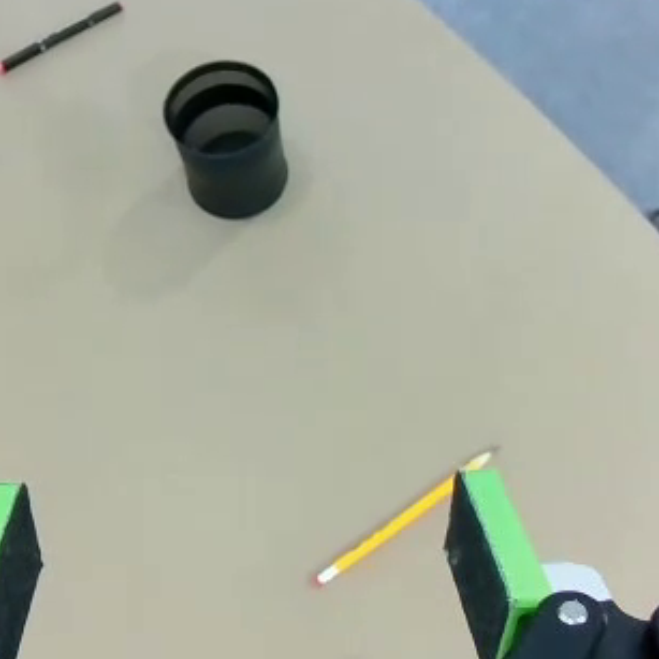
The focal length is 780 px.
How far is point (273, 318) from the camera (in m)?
0.579
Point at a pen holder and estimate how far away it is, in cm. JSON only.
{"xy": [222, 104], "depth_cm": 57.8}
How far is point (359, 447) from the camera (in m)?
0.535
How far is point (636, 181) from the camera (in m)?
1.584
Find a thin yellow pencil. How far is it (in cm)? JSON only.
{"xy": [404, 522], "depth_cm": 50.7}
